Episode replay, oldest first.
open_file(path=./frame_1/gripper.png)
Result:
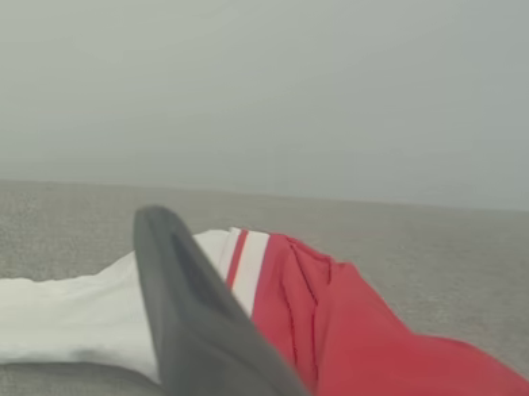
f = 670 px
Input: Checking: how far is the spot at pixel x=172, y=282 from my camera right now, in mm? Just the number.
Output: 89
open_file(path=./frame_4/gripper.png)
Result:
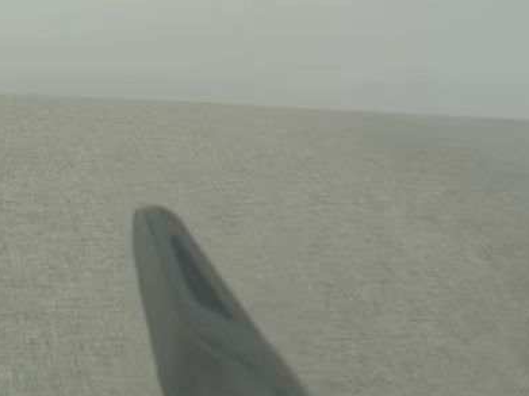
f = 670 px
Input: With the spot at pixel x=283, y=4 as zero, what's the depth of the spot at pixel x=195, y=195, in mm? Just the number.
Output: -297
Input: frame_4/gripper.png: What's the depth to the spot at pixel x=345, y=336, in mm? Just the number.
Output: 296
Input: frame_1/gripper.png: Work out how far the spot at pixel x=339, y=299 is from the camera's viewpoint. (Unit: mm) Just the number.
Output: 309
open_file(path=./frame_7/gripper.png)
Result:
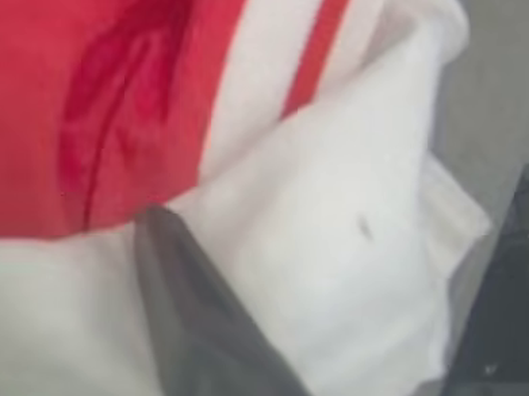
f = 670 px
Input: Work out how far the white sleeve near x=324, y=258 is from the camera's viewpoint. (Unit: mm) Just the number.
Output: 98
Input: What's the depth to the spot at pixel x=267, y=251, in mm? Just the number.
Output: 97
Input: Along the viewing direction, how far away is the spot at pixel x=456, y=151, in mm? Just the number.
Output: 180
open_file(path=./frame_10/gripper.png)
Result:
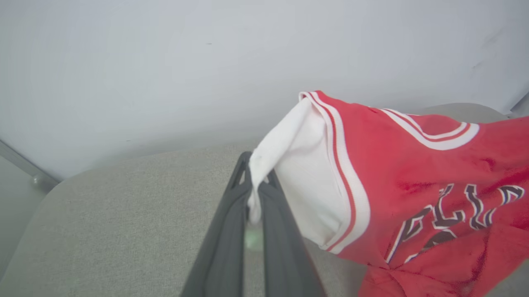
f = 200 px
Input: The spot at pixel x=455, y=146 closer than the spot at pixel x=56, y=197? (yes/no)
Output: Yes.
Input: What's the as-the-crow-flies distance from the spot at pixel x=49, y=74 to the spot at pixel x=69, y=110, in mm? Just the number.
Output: 99
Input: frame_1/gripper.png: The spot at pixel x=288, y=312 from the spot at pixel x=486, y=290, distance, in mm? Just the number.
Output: 191
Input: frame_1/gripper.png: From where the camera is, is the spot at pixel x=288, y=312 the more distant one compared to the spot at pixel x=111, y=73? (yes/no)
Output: No.
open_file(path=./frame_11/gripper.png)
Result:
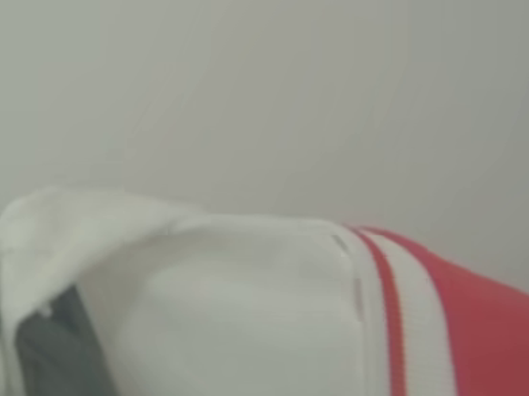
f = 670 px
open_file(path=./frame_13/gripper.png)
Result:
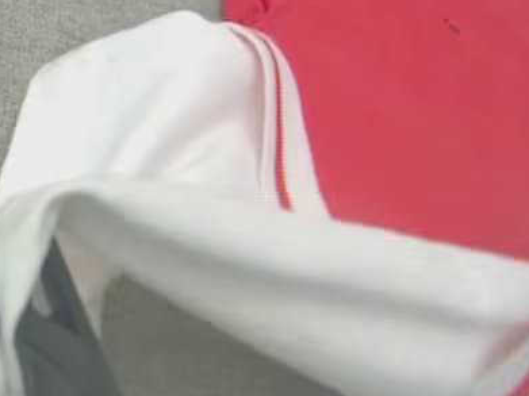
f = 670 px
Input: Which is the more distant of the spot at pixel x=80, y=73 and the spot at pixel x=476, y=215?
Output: spot at pixel x=476, y=215
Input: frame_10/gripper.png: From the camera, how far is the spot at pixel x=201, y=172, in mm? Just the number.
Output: 376
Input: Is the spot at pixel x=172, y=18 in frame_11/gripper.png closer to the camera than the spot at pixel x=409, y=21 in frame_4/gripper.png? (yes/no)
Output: Yes.
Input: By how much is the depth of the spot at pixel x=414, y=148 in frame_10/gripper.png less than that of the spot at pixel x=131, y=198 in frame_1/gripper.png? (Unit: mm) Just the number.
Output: 260
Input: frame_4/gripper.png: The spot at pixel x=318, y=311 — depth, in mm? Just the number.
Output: 305
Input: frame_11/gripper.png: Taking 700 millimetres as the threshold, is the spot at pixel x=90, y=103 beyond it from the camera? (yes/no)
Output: No.
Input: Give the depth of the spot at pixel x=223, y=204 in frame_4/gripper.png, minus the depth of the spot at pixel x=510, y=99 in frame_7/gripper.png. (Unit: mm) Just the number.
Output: 163
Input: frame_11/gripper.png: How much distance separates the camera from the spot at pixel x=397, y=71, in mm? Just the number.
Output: 343
